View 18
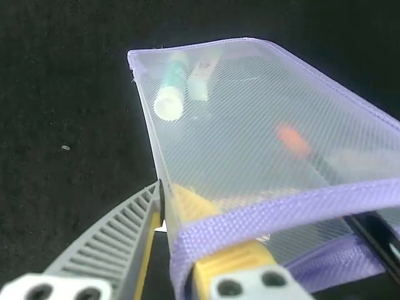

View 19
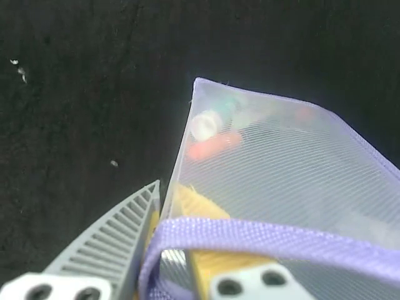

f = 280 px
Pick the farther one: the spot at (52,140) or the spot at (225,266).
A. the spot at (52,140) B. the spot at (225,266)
A.
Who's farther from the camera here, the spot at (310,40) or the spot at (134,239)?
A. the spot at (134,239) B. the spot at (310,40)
B.
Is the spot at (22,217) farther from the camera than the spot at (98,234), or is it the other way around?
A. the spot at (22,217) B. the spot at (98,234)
A.
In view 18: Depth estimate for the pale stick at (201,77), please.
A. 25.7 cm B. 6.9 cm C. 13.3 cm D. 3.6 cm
A.
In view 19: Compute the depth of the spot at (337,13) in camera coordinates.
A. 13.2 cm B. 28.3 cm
B.
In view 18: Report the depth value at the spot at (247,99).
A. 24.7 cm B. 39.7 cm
A.
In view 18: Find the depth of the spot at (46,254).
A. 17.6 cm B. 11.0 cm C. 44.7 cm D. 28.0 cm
D.
